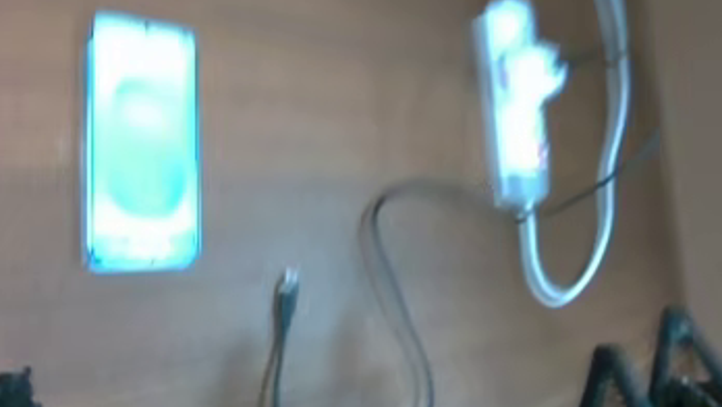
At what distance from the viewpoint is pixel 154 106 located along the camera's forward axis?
0.417 m

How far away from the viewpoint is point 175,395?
0.412m

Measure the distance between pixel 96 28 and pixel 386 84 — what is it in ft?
0.818

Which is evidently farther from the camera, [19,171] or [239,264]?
[239,264]

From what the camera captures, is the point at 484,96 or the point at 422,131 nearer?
the point at 422,131

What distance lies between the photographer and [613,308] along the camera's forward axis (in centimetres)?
79.3

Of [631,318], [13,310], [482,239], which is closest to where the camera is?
[13,310]

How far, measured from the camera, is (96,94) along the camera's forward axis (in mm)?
391

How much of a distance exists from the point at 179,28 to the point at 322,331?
0.768 feet

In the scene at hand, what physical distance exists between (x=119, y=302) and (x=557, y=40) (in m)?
0.584

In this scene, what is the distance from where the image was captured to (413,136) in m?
0.584

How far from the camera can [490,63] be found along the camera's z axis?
675mm

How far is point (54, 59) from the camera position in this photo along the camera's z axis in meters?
0.380

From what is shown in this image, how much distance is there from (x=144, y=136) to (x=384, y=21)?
0.251 m

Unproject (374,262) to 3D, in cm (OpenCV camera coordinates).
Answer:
(1.1, 4.6, 53.8)

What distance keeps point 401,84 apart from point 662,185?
20.59 inches

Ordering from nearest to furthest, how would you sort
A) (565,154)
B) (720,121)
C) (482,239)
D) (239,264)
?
(239,264) → (482,239) → (565,154) → (720,121)

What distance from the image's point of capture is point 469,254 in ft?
2.034

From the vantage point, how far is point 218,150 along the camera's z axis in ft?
1.474

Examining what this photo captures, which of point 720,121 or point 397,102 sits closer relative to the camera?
point 397,102

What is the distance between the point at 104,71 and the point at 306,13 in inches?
6.89

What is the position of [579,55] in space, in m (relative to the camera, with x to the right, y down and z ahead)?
(0.265, -0.180, 0.805)

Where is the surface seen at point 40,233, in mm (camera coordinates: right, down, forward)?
(-175, 16, 367)
